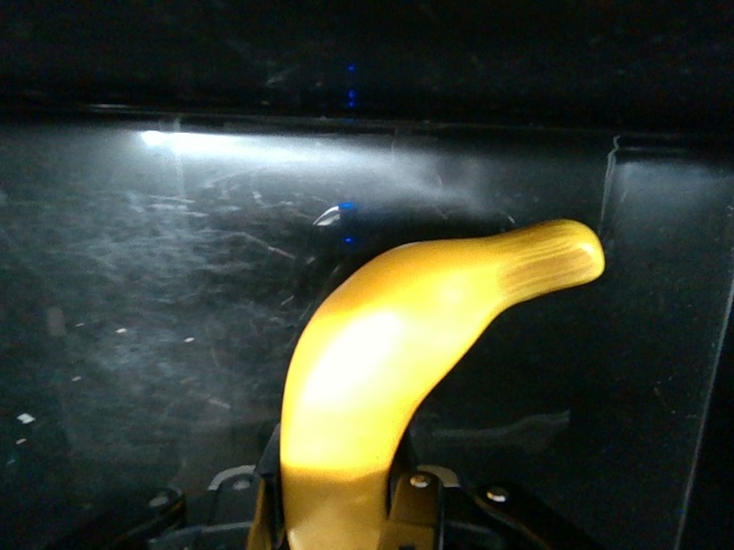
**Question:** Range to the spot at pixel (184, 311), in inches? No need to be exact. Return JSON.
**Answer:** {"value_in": 6}

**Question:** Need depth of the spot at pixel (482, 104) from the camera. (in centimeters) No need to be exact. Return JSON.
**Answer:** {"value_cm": 13}

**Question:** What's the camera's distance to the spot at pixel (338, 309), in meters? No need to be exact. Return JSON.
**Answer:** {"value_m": 0.12}

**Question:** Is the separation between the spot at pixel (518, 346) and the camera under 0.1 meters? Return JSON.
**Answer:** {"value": false}

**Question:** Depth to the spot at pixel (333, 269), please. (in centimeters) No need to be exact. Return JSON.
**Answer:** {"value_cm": 15}

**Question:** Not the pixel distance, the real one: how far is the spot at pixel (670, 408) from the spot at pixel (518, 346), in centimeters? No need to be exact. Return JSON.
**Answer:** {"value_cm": 6}

